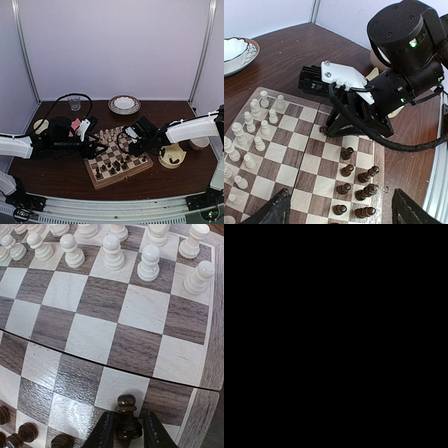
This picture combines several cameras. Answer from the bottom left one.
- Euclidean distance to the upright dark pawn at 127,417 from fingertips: 0.2in
